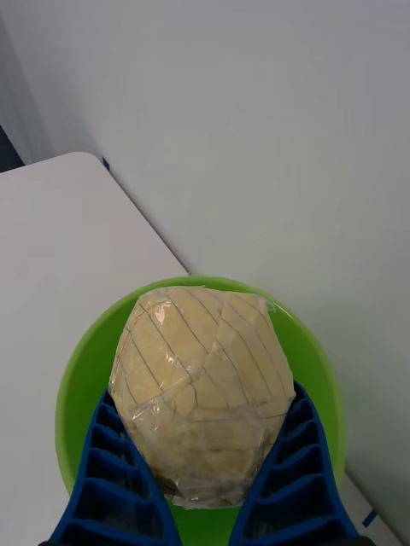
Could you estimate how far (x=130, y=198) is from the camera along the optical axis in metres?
0.607

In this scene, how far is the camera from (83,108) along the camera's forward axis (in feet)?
1.977

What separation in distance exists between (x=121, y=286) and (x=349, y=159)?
0.352m

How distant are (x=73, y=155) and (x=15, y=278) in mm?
282

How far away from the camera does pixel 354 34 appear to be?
185 millimetres

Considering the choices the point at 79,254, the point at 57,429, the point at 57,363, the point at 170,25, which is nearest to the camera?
the point at 57,429

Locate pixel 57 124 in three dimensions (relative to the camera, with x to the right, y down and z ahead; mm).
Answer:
(-346, -366, 801)

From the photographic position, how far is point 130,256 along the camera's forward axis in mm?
517

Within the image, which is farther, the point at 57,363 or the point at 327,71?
the point at 57,363

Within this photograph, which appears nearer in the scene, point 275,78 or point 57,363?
point 275,78

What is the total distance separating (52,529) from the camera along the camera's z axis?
1.062 ft

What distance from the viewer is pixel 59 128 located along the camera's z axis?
80.2cm

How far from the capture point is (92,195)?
57.9 centimetres

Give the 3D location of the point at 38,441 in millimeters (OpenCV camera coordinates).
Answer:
(-178, 182, 364)

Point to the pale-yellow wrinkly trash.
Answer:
(201,384)

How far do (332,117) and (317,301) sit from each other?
0.521 ft

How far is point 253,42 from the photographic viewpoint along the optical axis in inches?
9.54

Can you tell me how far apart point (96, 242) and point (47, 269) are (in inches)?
3.27
